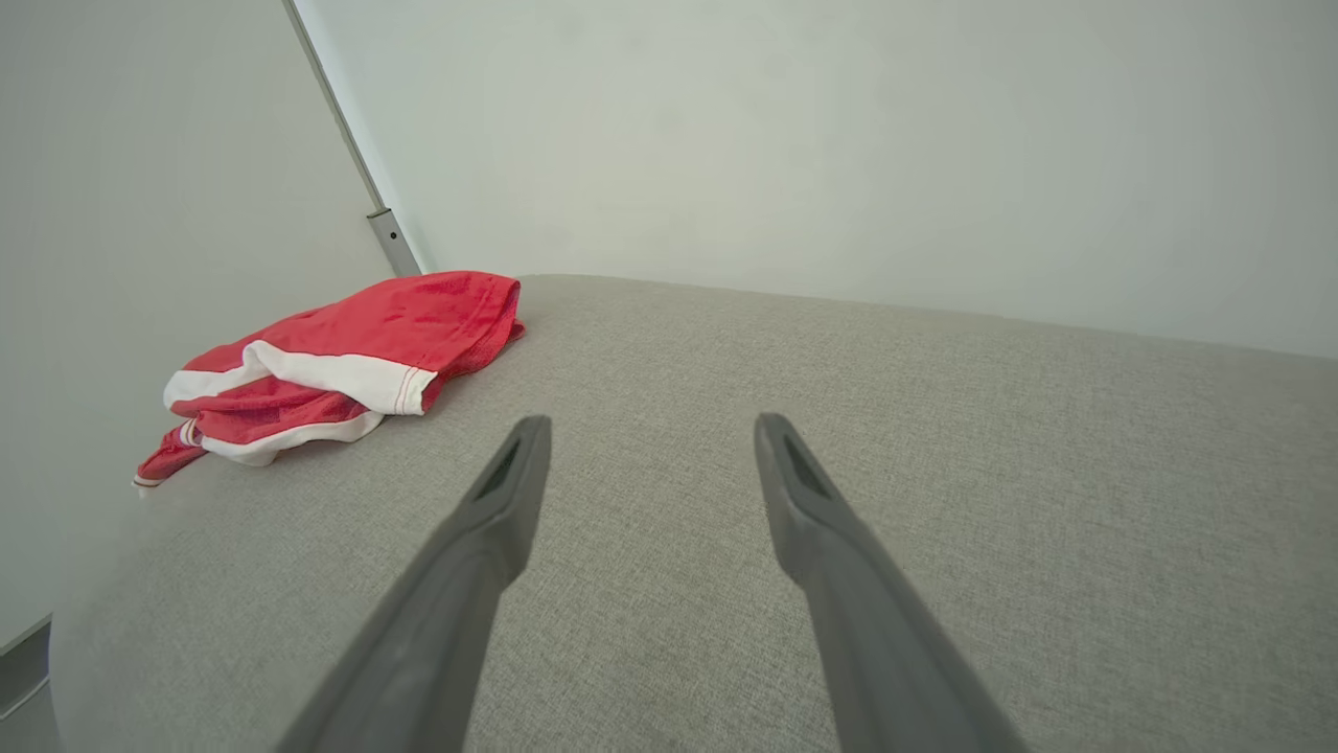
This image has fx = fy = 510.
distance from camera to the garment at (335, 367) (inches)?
~13.0 inches

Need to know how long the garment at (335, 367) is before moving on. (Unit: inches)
~12.0 inches

